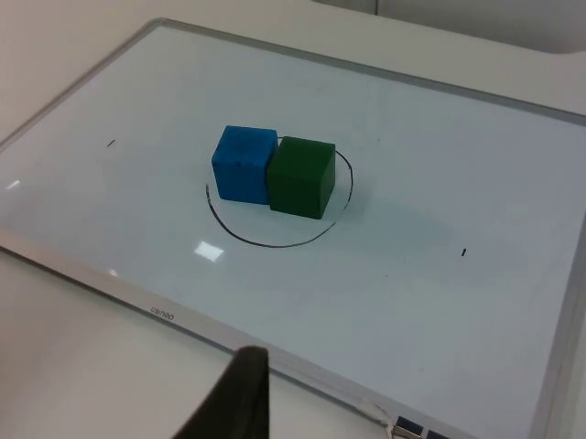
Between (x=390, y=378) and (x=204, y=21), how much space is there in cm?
56.9

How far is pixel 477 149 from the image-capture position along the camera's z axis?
553 mm

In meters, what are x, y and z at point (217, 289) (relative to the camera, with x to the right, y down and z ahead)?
(-0.061, 0.044, 0.457)

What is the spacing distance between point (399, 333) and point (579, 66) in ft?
1.415

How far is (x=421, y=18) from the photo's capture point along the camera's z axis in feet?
2.496

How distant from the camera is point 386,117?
1.952 feet

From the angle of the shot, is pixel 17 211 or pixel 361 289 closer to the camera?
pixel 361 289

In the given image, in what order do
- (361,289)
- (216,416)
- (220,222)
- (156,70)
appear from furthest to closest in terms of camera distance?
1. (156,70)
2. (220,222)
3. (361,289)
4. (216,416)

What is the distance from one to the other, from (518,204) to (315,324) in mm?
220

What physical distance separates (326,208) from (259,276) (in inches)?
3.78

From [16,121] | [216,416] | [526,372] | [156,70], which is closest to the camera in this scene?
[216,416]

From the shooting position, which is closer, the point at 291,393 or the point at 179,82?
the point at 291,393

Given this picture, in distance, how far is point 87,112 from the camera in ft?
2.084

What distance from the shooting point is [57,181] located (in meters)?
0.560

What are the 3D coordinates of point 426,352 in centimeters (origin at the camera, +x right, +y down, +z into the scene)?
(9.8, 8.6, 40.8)

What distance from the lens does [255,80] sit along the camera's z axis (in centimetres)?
65.7

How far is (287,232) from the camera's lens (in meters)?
0.494

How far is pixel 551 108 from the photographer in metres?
0.592

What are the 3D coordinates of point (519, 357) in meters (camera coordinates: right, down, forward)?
(0.163, 0.087, 0.403)

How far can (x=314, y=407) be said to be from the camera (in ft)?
1.270

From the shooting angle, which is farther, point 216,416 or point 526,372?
point 526,372

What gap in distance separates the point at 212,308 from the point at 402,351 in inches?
5.92

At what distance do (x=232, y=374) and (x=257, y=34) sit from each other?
27.33 inches
